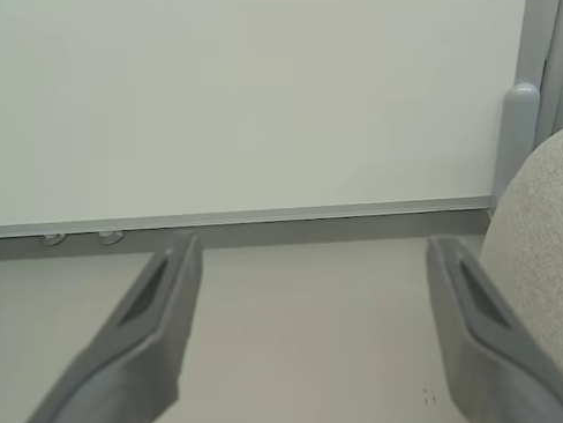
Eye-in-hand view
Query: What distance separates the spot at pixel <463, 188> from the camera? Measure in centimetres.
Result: 72.4cm
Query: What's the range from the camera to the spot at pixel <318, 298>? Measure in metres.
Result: 0.722m
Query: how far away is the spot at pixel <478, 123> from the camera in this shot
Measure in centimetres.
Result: 66.5cm
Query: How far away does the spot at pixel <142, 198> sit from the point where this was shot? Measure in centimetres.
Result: 75.1cm
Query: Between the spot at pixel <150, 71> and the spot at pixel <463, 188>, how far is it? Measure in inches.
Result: 16.2in
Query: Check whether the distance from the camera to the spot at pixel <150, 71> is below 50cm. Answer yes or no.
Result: no
